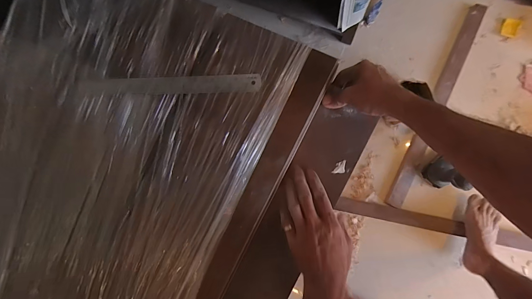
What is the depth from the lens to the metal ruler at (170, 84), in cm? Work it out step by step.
Edge pixels: (78, 88), (261, 82)
True span across the line of sight: about 31.1 cm
Span in pixels = sqrt((261 - 78)^2 + (88 - 82)^2) = 183 px
Focal length: about 260 px
Depth = focal length * true span / span in pixels = 260 * 31.1 / 183 = 44.2 cm
